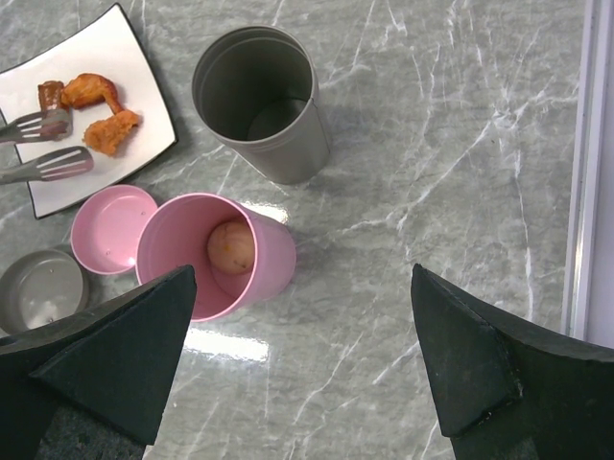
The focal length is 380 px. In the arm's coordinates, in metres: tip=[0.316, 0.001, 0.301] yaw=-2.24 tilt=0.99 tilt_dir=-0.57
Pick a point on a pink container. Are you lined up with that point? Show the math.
Pink container: pixel (176, 234)
Where the gripper would land, going straight down: (350, 269)
Gap right in the image: about -0.158 m
Gap up in the image: about 0.033 m
Image right, in the arm's axes = (cos(yaw), sin(yaw)) = (cos(-2.24), sin(-2.24)) = (-0.620, -0.784)
Image up, in the arm's axes = (-sin(yaw), cos(yaw)) = (0.784, -0.620)
Move = gap right * image right + gap up * image up = -0.158 * (-0.620, -0.784) + 0.033 * (0.784, -0.620) = (0.124, 0.103) m
Target = tip + move = (0.316, 0.001) + (0.124, 0.103) = (0.440, 0.104) m
Distance to move = sqrt(0.124^2 + 0.103^2) = 0.161 m
Lined up (within 0.02 m)? 0.161 >= 0.02, so no
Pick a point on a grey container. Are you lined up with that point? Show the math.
Grey container: pixel (254, 83)
Where the gripper would land, going straight down: (350, 269)
Gap right in the image: about -0.093 m
Gap up in the image: about 0.194 m
Image right, in the arm's axes = (cos(yaw), sin(yaw)) = (cos(-2.24), sin(-2.24)) = (-0.620, -0.784)
Image up, in the arm's axes = (-sin(yaw), cos(yaw)) = (0.784, -0.620)
Move = gap right * image right + gap up * image up = -0.093 * (-0.620, -0.784) + 0.194 * (0.784, -0.620) = (0.210, -0.047) m
Target = tip + move = (0.316, 0.001) + (0.210, -0.047) = (0.526, -0.046) m
Distance to move = sqrt(0.210^2 + (-0.047)^2) = 0.215 m
Lined up (within 0.02 m)? 0.215 >= 0.02, so no
